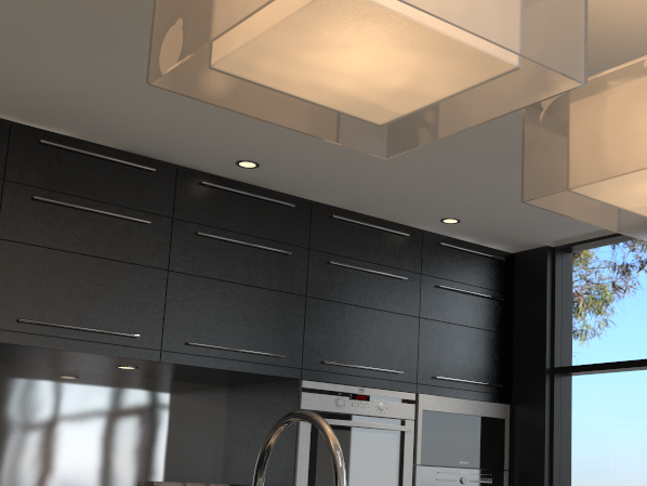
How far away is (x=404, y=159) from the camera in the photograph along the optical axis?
13.4 feet

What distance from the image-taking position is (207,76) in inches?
71.2

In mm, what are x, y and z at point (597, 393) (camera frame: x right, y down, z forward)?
(1455, 797, 4931)

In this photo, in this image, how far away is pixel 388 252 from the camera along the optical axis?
4949 millimetres

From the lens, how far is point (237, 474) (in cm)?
482

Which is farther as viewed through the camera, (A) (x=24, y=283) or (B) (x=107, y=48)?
(A) (x=24, y=283)

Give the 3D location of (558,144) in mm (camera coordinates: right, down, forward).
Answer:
(545, -229, 2192)

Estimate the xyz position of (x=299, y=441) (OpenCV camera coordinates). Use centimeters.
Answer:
(-11, 92, 444)

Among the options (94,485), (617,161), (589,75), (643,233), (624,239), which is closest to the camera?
(617,161)

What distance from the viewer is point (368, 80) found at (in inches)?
67.8

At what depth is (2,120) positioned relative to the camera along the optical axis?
12.9 ft

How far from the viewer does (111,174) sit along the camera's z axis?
415cm

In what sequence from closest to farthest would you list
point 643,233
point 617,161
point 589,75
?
1. point 617,161
2. point 643,233
3. point 589,75

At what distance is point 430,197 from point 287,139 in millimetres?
934

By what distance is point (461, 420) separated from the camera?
199 inches

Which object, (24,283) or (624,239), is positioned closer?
(24,283)

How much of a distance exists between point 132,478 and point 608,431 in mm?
2417

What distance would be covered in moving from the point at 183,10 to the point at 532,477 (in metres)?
4.02

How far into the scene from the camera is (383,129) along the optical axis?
2037 mm

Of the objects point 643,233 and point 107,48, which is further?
point 107,48

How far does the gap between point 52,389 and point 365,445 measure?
4.90ft

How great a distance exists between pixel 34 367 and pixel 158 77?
10.2 ft

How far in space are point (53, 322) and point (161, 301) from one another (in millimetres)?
472
